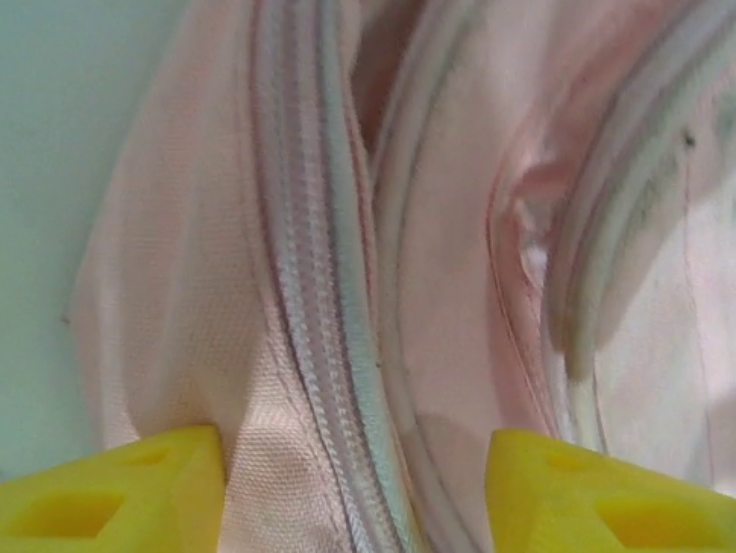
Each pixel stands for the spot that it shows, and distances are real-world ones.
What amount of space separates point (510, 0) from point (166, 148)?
0.07m

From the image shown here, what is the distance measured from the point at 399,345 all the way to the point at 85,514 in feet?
0.22

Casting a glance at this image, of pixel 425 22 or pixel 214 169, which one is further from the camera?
pixel 425 22

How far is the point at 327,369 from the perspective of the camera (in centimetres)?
8.2

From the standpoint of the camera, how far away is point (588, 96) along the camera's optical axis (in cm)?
13.1

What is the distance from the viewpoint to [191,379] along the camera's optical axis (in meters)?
0.09

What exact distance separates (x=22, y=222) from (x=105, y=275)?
0.058 ft

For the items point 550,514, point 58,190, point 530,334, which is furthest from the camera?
point 530,334

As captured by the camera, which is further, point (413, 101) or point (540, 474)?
point (413, 101)

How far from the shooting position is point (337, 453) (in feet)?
0.28

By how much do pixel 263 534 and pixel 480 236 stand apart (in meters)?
0.07

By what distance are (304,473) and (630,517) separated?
4.3 cm

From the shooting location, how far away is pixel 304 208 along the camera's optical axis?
0.266ft

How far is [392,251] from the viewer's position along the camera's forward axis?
11.8 cm

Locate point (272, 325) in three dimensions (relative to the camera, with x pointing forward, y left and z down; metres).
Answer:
(0.082, 0.013, 0.007)

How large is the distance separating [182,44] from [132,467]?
6.6cm

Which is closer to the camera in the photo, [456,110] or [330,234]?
[330,234]

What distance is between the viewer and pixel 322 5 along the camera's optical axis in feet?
0.28

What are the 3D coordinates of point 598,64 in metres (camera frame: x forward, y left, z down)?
(0.131, -0.051, -0.047)

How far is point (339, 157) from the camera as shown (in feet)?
0.27

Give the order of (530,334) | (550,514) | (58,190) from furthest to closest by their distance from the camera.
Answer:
(530,334)
(58,190)
(550,514)

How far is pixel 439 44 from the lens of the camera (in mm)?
114

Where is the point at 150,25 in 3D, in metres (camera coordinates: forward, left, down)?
(0.108, 0.040, -0.047)
